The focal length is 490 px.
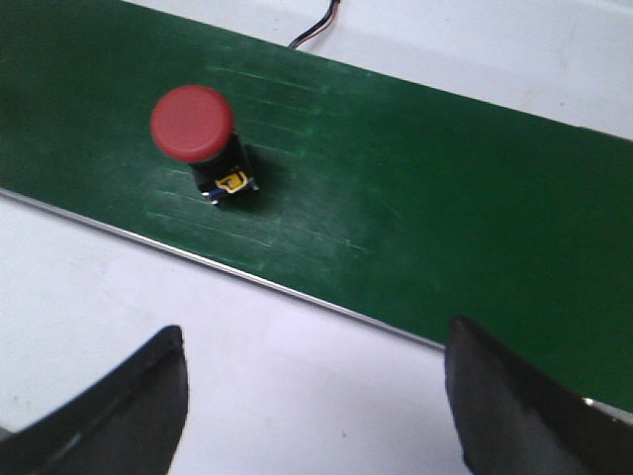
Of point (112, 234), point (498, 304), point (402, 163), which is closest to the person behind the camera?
point (498, 304)

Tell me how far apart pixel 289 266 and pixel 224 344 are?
3.89 inches

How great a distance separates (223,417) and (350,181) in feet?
0.593

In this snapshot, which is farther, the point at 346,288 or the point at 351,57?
the point at 351,57

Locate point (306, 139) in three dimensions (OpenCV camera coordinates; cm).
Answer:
(-0.5, -5.3, 29.7)

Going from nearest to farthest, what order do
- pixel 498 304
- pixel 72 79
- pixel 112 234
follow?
pixel 498 304 < pixel 72 79 < pixel 112 234

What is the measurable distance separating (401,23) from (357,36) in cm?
3.6

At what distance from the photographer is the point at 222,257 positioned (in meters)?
0.284

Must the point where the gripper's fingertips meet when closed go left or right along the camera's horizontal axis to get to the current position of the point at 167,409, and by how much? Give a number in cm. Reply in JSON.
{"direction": "left", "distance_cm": 3.3}

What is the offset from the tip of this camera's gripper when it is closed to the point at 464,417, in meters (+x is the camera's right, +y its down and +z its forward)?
(0.030, 0.010, -0.010)

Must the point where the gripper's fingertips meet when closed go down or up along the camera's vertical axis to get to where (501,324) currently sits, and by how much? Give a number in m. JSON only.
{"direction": "down", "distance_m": 0.021}

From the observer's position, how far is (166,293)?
0.352 m

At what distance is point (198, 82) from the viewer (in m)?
0.311

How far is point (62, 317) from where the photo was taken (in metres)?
0.353

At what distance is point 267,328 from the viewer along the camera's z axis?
13.46 inches

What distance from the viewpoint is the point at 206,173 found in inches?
10.06

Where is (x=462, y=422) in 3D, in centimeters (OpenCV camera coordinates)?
(3.3, 4.3, 10.9)

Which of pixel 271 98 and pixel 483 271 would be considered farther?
pixel 271 98

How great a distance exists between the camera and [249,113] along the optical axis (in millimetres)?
303

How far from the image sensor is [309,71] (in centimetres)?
30.7

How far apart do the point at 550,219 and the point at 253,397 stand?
0.718ft

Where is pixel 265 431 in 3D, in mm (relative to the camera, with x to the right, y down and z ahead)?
(-32, 137, 326)

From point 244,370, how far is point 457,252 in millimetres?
165

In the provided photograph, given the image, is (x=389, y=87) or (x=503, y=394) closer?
(x=503, y=394)

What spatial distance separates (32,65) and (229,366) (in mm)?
239

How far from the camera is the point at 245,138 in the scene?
30.0cm

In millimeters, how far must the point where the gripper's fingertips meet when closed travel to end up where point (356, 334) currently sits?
226
